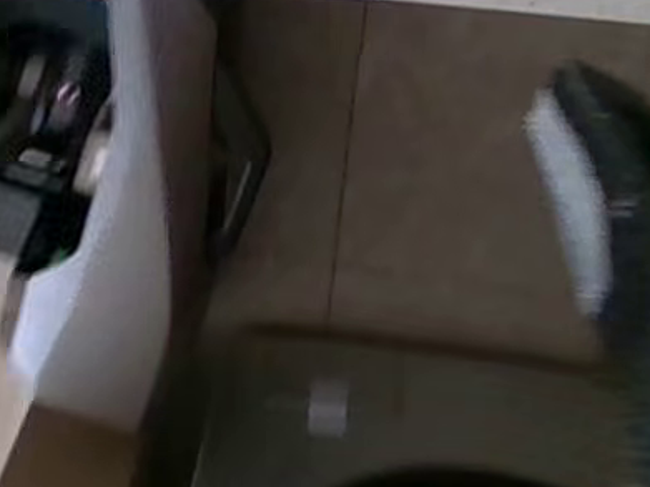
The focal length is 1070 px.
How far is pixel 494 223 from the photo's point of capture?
4.205 ft

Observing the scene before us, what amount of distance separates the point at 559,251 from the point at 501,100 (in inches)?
8.21

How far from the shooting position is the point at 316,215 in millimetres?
1299

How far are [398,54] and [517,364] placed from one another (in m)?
0.447

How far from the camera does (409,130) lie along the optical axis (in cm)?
121.8

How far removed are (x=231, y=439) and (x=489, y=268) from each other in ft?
1.196

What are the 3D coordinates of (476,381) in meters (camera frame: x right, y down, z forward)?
(0.174, 0.164, 1.370)

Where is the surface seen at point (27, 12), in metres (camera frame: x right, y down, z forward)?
(-0.295, -0.227, 1.005)

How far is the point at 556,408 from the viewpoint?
1346 mm

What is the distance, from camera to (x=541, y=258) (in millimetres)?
1304

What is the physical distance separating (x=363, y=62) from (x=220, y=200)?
224 mm

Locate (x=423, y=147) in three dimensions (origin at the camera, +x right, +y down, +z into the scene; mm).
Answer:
(103, -112, 1231)

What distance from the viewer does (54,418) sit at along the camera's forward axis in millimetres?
1275

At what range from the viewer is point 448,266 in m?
1.319

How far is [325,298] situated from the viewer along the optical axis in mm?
1372

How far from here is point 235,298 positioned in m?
1.382
